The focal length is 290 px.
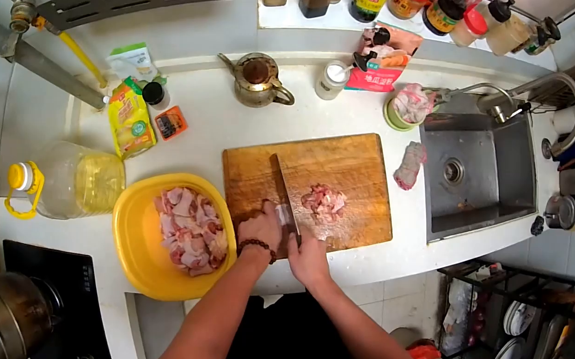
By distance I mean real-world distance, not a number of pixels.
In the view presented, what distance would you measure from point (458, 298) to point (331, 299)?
3.995ft

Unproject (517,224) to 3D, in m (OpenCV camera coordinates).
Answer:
(0.844, 0.182, 0.782)

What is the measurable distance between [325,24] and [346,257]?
0.557m

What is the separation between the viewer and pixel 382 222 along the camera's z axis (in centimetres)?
67.5

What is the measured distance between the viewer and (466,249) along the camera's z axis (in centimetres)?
73.2

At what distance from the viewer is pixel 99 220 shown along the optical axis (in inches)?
24.63

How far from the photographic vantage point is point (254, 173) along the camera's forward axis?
0.652m

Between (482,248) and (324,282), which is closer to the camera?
(324,282)

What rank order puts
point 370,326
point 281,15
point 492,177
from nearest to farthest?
point 370,326 → point 281,15 → point 492,177

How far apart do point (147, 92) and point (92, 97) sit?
0.165 metres

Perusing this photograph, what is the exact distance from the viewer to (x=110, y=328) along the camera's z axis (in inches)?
24.31

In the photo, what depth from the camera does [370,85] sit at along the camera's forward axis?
2.219 ft

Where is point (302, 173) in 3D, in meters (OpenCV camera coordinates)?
(0.036, -0.014, 0.669)

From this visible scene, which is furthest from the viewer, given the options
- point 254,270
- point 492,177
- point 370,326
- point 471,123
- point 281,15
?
point 492,177

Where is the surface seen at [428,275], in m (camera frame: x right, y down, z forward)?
(0.846, 0.586, 1.484)

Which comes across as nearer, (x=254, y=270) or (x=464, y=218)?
(x=254, y=270)

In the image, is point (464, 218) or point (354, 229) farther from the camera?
point (464, 218)

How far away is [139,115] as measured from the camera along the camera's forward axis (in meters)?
0.623

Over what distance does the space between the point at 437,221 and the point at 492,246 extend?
23.7cm

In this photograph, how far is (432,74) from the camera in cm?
72.3

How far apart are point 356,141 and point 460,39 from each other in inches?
15.68

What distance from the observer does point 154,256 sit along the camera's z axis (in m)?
0.612

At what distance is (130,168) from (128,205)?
13.0 centimetres
